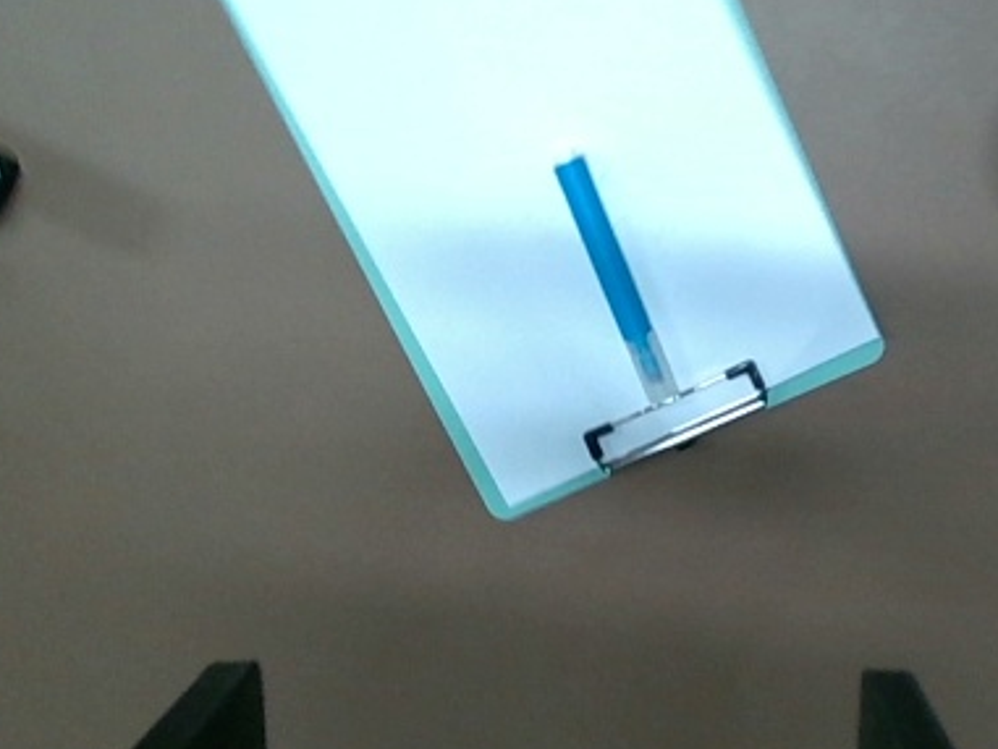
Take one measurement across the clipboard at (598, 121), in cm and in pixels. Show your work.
Real size ≈ 22.4 cm
Edges: (343, 232), (759, 52)
Apparent size = √((759 - 343)² + (232 - 52)²) = 453 px
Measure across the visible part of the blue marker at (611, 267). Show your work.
Real size ≈ 13.0 cm
Edges: (567, 159), (665, 400)
Apparent size = √((665 - 567)² + (400 - 159)²) = 260 px
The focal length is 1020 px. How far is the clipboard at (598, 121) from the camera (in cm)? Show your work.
Depth = focal length × real size / apparent size = 1020 × 22.4 / 453 = 50.4 cm
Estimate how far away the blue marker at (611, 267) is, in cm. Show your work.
Depth = focal length × real size / apparent size = 1020 × 13.0 / 260 = 51.0 cm
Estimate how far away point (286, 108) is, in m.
0.499
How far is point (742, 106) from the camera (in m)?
0.487
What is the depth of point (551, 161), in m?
0.497
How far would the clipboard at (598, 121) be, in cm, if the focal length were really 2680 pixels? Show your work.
Depth = focal length × real size / apparent size = 2680 × 22.4 / 453 = 132.5 cm
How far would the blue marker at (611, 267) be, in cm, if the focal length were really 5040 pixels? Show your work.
Depth = focal length × real size / apparent size = 5040 × 13.0 / 260 = 252.0 cm
